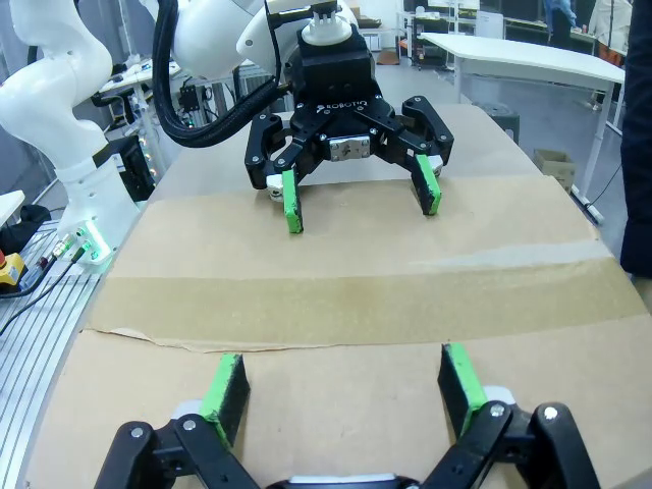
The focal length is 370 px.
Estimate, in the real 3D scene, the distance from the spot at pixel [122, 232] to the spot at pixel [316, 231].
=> 52cm
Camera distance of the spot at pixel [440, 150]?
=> 25cm
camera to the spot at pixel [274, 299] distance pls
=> 20cm
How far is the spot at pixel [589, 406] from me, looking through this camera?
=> 12cm
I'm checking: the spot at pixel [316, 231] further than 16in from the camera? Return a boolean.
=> false
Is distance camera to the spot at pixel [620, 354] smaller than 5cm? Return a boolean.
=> false
